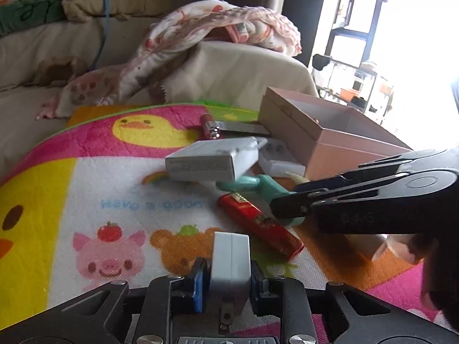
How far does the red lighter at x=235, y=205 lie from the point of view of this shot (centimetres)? approx. 21.8 cm
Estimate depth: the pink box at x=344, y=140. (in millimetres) approx. 276 mm
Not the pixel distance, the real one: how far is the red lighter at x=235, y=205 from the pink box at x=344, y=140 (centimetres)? approx. 16.3 cm
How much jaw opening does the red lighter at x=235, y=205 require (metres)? approx. 0.019 m
